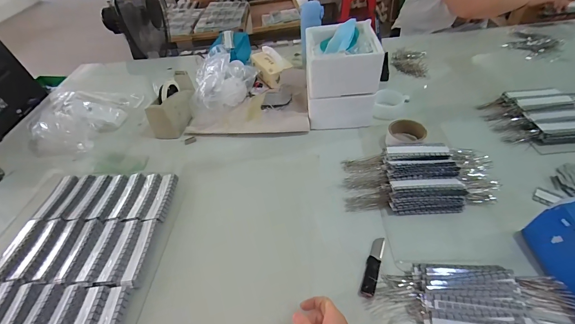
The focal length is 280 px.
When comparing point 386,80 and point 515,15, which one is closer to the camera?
point 386,80

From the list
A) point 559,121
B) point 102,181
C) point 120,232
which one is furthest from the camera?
point 559,121

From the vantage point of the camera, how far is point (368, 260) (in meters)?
0.513

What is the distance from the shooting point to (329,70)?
662 millimetres

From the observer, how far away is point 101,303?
1.513ft

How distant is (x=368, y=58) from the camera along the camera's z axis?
2.088ft

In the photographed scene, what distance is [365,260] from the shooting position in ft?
1.688

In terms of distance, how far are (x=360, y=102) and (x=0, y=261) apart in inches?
33.80

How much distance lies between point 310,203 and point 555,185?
504mm

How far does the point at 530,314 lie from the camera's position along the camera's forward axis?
16.80 inches

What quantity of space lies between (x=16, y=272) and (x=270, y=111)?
0.653 meters

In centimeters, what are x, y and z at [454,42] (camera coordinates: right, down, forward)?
(69.9, -50.0, 122.2)

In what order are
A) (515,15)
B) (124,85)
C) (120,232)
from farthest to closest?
(515,15) → (124,85) → (120,232)

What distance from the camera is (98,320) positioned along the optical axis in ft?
1.452

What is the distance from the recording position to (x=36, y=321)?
44.5 centimetres

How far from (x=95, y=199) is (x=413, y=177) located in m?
0.703

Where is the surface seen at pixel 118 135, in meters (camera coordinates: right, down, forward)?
(-0.505, -0.080, 0.820)

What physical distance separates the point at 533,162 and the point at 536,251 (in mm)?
241

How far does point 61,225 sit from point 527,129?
1070mm

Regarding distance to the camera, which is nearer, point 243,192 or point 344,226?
point 344,226

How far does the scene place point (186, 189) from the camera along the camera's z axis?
0.653 m

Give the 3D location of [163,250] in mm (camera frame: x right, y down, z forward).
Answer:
(-246, 174, 544)
